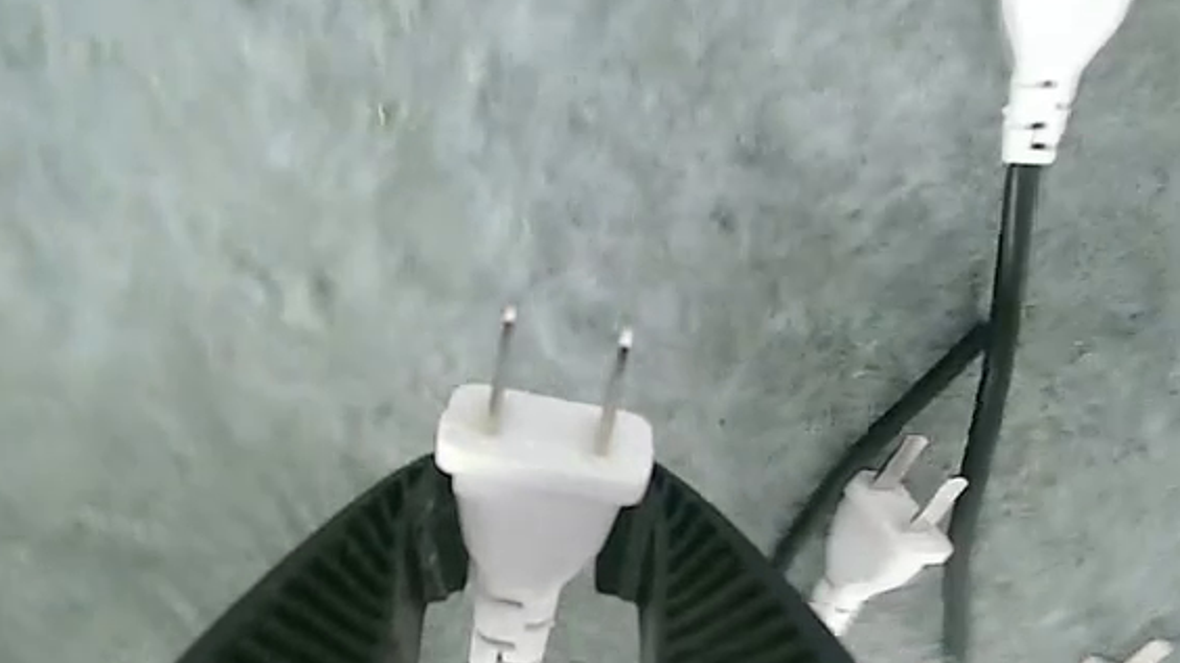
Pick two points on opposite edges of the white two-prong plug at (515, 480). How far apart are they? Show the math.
Physical span ≈ 2.5 cm
Edges: (438, 434), (605, 534)
Span in the image = √((605 - 438)² + (534 - 434)²) = 195 px
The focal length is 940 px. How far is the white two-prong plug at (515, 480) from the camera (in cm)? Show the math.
Distance = focal length × physical span / span in the image = 940 × 2.5 / 195 = 12.1 cm
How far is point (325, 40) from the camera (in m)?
0.17
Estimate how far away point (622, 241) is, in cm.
18.8
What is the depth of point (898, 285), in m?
0.20
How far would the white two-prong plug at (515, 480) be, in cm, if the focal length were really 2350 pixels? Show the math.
Distance = focal length × physical span / span in the image = 2350 × 2.5 / 195 = 30.1 cm
